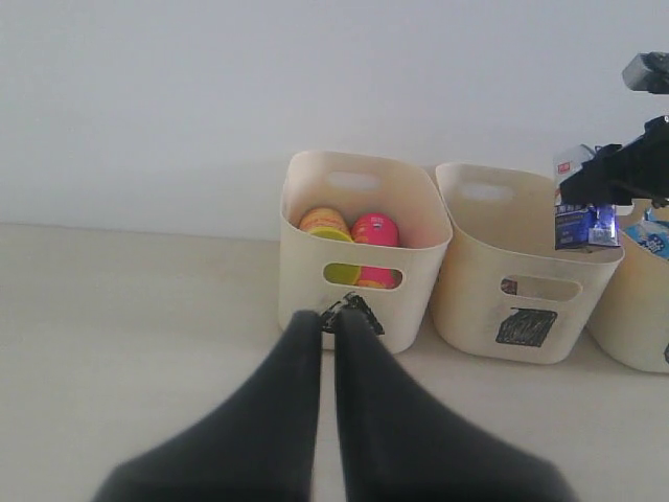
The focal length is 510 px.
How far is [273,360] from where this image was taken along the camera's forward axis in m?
0.089

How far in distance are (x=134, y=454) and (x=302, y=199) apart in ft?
1.189

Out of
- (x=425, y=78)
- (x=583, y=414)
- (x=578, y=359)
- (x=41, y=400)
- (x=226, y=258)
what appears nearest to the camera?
(x=41, y=400)

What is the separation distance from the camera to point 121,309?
1.882 ft

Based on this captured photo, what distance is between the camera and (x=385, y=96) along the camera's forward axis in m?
0.653

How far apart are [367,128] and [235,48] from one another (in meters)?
0.190

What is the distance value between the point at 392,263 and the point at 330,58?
0.925 ft

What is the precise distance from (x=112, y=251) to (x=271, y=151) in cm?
24.3

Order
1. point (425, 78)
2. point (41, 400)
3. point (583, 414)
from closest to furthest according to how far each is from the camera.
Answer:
point (41, 400)
point (583, 414)
point (425, 78)

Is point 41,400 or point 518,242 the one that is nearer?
point 41,400

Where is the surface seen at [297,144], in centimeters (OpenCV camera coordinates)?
(-4.6, -10.9, 67.7)

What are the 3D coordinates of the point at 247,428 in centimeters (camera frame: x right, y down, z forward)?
(-1.1, 2.6, 6.8)

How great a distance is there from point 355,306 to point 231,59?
330 mm

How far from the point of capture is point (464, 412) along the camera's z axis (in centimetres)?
50.3

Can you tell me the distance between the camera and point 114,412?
1.486 ft

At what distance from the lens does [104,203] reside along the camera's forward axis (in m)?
0.698

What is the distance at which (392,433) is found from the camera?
0.067 m

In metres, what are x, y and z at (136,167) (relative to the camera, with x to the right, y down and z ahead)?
(-0.256, -0.079, 0.677)

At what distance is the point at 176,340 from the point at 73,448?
0.143m

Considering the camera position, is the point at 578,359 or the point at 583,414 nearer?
the point at 583,414

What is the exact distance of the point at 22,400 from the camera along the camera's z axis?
452 millimetres

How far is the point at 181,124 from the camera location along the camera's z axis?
653 millimetres
